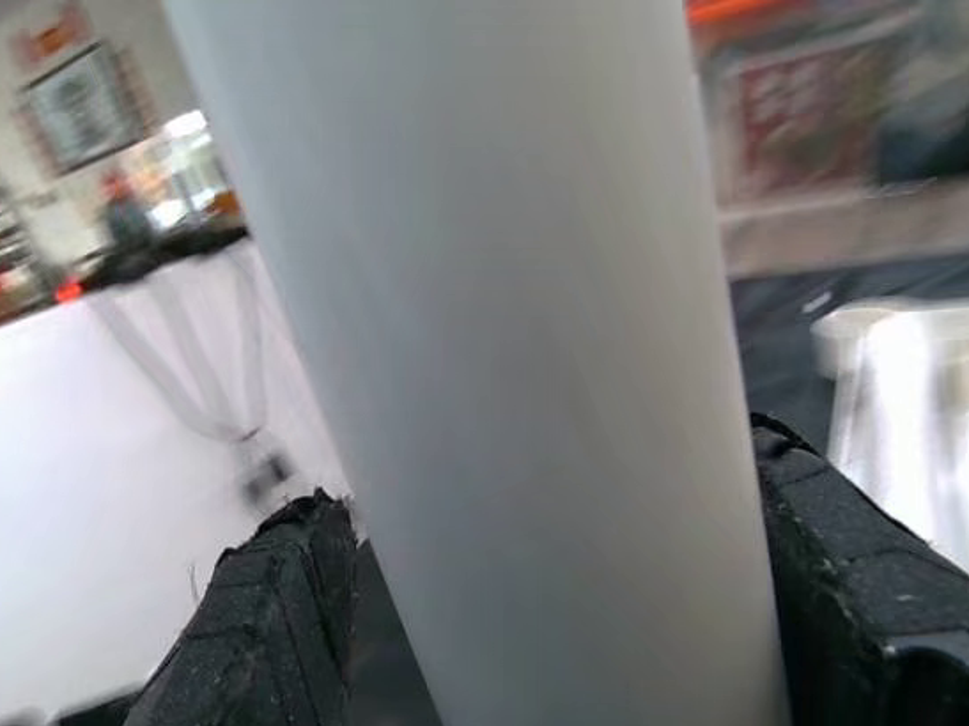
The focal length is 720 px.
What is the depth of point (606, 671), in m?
0.062
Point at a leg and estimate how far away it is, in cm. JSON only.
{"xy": [489, 355], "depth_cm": 5.4}
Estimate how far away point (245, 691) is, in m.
0.063
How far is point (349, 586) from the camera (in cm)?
9.7
